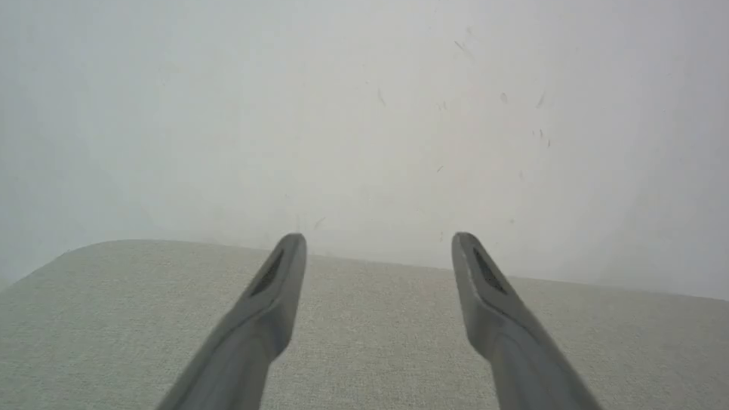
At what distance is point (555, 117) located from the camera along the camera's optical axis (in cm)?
60.3

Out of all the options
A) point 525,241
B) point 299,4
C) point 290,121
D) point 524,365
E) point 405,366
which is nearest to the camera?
point 524,365

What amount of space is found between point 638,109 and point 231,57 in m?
0.68

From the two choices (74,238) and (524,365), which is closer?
(524,365)

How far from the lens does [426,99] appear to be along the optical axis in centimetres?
60.1

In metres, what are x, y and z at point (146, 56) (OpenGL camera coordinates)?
(-0.340, 0.232, -0.590)

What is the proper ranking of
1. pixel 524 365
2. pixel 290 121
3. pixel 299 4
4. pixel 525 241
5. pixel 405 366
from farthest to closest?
pixel 525 241, pixel 290 121, pixel 299 4, pixel 405 366, pixel 524 365

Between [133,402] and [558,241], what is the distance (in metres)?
0.68

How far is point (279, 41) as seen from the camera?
577 mm

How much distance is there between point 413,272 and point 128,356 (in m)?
0.33

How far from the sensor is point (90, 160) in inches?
25.86

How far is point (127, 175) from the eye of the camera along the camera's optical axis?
0.67 meters

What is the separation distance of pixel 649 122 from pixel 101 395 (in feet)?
2.65

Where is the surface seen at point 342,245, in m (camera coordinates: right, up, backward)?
(-0.040, -0.076, -0.704)

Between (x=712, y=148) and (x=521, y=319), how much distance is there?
0.81 meters

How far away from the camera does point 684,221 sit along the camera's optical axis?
0.67 m

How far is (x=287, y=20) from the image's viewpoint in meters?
0.57

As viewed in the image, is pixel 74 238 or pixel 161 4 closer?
pixel 161 4

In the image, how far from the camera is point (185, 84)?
0.60 m

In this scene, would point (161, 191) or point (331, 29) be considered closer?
point (331, 29)

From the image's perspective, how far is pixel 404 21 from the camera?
0.56 metres

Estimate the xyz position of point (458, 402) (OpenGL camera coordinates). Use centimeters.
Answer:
(7.6, -16.0, -30.2)

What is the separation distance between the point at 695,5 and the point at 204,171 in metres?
0.85
